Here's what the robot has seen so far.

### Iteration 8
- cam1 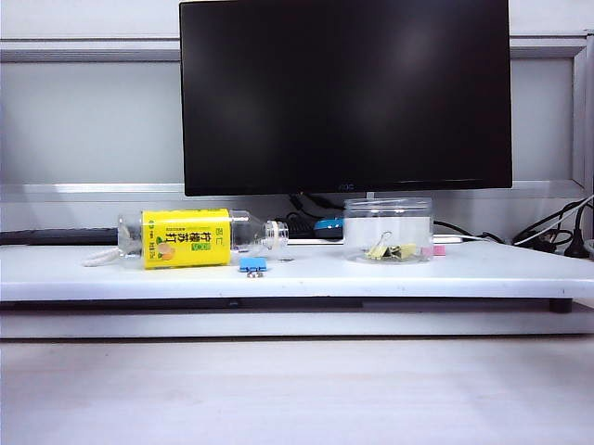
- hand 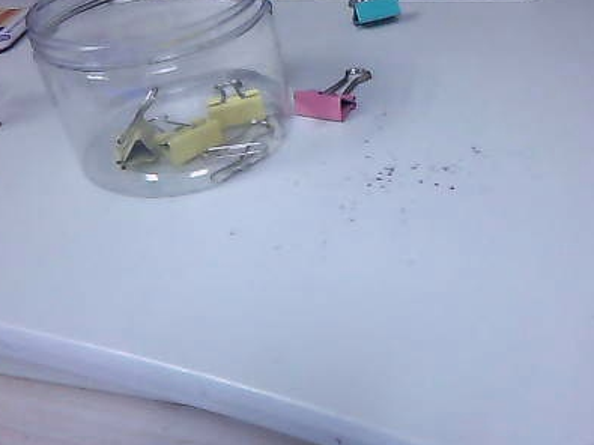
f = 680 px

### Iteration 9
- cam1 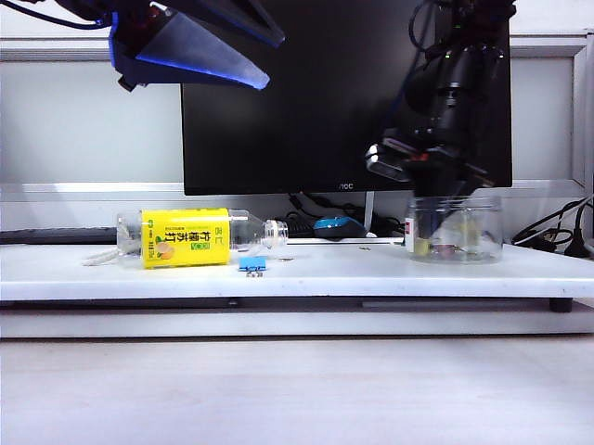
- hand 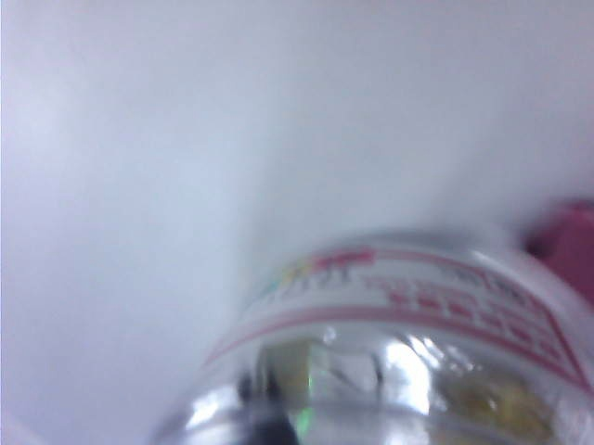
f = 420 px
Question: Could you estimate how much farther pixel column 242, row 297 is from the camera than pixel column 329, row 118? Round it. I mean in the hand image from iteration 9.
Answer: 0.02 m

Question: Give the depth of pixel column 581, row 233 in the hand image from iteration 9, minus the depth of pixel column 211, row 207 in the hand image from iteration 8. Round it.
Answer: -0.18 m

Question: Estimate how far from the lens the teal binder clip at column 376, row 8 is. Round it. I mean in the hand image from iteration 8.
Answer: 0.40 m

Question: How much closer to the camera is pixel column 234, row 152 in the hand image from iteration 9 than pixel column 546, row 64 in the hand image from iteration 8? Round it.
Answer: 0.22 m

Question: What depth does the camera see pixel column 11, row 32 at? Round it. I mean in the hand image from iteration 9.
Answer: 0.11 m

